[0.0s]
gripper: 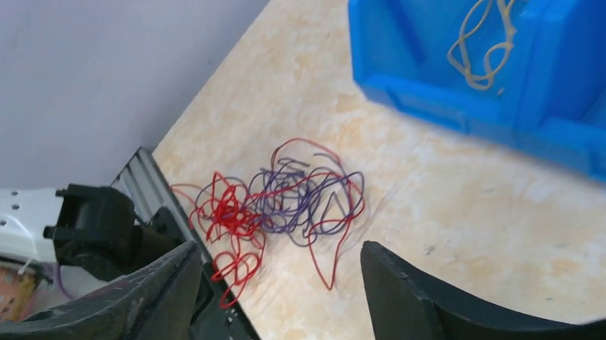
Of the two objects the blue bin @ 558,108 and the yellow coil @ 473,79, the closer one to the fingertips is the blue bin.
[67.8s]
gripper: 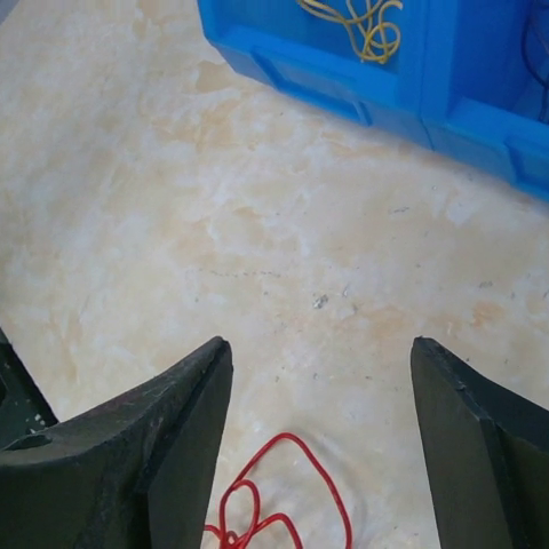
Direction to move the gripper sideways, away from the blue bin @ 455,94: left.
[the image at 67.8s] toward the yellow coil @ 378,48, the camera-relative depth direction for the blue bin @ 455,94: farther
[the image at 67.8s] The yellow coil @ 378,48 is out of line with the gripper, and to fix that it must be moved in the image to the left.
